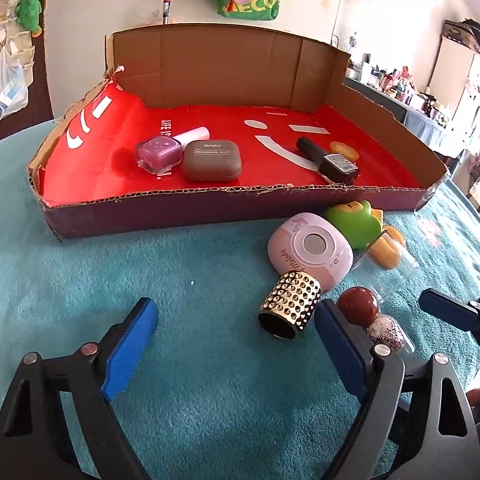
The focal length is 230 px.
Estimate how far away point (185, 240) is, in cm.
15.0
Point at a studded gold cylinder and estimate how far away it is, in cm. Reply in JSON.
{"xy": [287, 308], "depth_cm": 10.4}
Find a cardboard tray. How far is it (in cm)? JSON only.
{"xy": [175, 65], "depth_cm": 25.7}
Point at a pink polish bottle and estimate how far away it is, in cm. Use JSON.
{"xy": [160, 153], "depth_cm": 18.0}
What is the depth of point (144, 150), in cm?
18.1
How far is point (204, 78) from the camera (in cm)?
28.4
